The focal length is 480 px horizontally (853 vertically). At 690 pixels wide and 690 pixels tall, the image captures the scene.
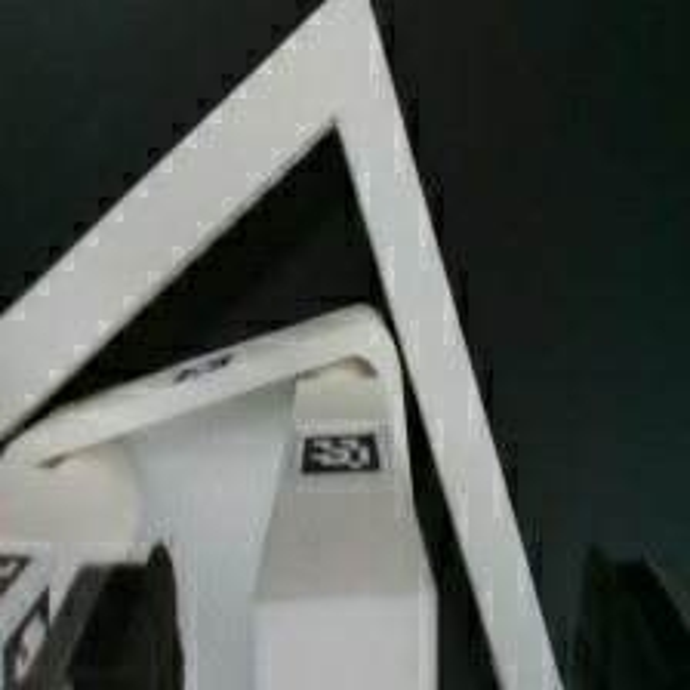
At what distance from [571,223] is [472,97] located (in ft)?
0.17

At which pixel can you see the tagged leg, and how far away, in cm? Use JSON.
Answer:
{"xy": [346, 540], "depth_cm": 9.3}

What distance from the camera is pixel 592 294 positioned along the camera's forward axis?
207 millimetres

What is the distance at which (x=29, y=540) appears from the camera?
0.15m

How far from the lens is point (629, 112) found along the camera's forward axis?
201 mm

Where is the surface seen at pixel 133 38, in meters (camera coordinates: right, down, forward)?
(-0.086, -0.067, 0.194)

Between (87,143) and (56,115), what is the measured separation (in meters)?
0.01

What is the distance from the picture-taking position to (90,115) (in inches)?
7.70

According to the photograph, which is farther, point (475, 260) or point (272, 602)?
point (475, 260)

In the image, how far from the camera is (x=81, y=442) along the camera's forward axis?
0.18m

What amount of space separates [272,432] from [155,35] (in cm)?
10.1

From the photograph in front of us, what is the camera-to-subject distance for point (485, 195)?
0.20 meters

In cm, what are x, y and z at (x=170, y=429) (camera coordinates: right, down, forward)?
(-7.5, 2.1, 20.5)

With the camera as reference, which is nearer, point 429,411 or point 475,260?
point 429,411

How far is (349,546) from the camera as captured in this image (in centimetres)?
9.2

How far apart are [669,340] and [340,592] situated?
19.2 centimetres

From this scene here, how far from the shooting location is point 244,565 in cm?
21.2

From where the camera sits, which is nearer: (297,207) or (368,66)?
(368,66)
